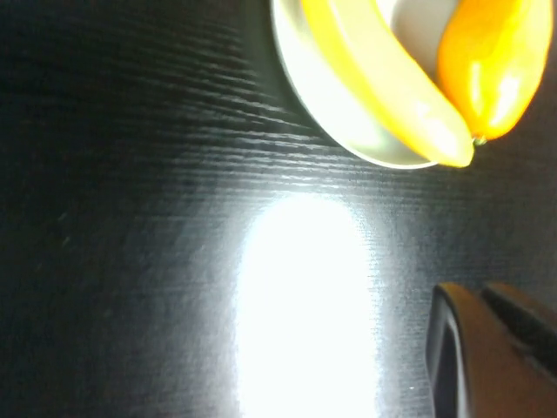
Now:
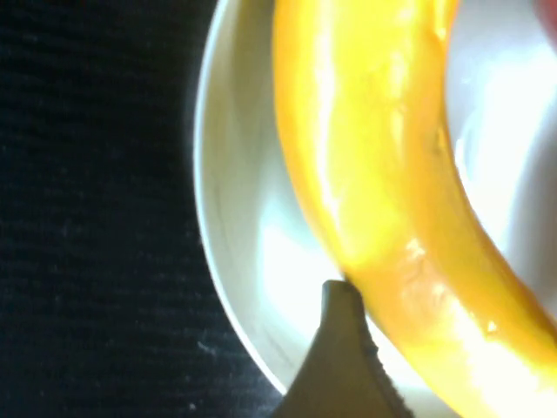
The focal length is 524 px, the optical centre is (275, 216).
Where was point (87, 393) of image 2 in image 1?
[212, 125]
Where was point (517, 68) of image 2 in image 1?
out of view
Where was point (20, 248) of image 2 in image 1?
[184, 40]
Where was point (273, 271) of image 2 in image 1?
[296, 60]
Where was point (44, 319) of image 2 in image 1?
[193, 79]
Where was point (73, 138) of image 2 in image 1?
out of view
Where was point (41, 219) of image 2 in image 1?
[194, 26]
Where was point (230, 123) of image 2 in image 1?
out of view
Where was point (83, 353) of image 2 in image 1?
[210, 101]
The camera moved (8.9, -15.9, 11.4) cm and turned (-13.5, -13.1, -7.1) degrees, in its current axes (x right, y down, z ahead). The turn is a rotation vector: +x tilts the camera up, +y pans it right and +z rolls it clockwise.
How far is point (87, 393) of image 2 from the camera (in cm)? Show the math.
In image 1: (212, 125)
Lens distortion: small
Without the rotation = (212, 125) rotated by (13.5, 13.1, 7.1) degrees = (353, -11)
Shift in y = -11 - 393 = -404 px
Pixels from centre = -11 - 216 = -227 px
Depth = (focal length * move down - pixels from centre * move ahead) / shift = (524 * (-15.9) - (-227) * 11.4) / (-404) = (-8331.6 - (-2587.8)) / (-404) = -5743.8 / (-404) = 14.2 cm
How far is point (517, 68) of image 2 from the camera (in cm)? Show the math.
In image 1: out of view, so can't triangulate
Depth by eye ≈ 13.1 cm
